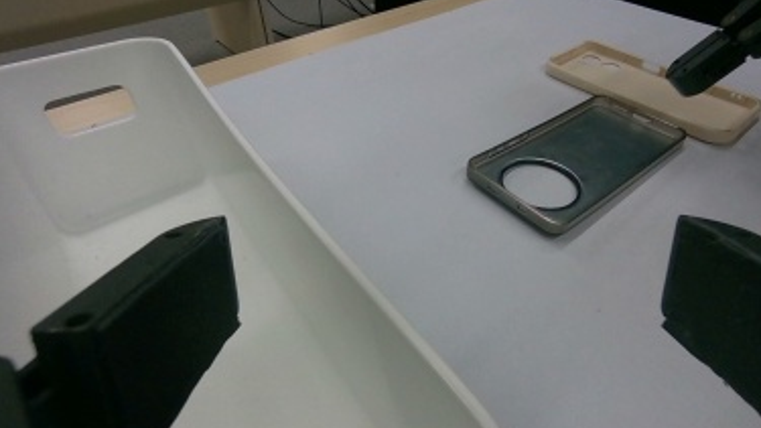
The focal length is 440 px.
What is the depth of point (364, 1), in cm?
187.6
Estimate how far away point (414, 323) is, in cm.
22.0
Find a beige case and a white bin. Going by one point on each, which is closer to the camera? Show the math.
Beige case: pixel (717, 114), depth: about 36.0 cm
White bin: pixel (325, 374), depth: about 19.8 cm
Compare the depths: 19.8 < 36.0
Closer to the camera: white bin
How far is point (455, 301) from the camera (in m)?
0.230
